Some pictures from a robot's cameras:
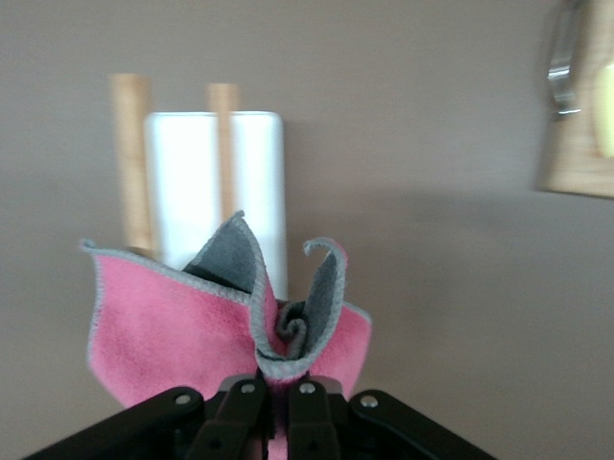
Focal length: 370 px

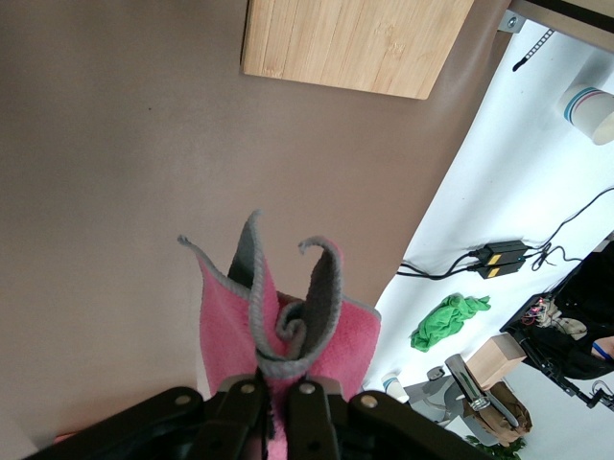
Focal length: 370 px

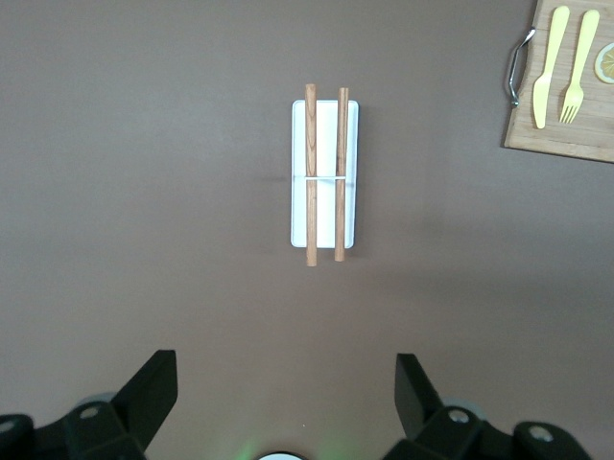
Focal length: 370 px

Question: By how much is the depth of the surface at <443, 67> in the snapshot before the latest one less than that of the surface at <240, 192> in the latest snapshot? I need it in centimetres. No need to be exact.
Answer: 18

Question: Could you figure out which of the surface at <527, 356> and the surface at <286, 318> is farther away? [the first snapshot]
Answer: surface at <527, 356>

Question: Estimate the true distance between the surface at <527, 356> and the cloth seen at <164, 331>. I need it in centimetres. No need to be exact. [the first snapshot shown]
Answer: 35

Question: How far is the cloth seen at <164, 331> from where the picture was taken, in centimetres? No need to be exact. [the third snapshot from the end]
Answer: 16

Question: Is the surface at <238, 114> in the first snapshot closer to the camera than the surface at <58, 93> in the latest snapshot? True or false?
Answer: True

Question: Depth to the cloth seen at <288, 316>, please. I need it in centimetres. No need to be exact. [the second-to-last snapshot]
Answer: 17

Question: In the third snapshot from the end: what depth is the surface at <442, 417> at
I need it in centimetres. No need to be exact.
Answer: 37

